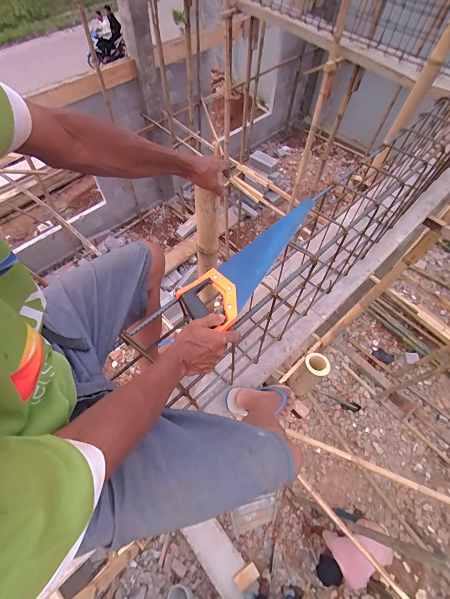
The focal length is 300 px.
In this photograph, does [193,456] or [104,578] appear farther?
[104,578]

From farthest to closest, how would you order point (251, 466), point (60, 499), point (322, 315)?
point (322, 315), point (251, 466), point (60, 499)

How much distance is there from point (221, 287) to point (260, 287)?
0.599 meters

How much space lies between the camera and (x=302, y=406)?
41.37 inches

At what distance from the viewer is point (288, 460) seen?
499 mm

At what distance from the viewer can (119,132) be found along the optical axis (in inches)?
17.77

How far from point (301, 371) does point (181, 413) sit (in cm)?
50.3

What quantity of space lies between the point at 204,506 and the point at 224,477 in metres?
0.046

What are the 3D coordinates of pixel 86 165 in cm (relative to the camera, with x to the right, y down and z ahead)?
(-19.1, -18.5, 41.2)

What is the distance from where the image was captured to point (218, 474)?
439 millimetres

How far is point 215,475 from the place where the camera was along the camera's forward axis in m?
0.436

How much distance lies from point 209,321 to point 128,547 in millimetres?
2486

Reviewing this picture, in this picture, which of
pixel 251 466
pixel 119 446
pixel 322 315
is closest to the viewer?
pixel 119 446

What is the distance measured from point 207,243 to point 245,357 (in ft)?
1.468

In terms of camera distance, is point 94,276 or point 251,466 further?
point 94,276

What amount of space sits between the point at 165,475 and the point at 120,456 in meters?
0.153

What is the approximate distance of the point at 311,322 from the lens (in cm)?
113.8

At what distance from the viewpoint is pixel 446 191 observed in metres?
1.681

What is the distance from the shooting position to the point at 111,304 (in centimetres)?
58.6

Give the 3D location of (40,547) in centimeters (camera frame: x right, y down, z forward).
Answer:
(-11.3, 15.3, 18.4)

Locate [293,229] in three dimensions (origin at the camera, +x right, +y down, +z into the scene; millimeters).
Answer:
(158, -162, 687)

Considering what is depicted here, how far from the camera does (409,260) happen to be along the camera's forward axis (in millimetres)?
1866
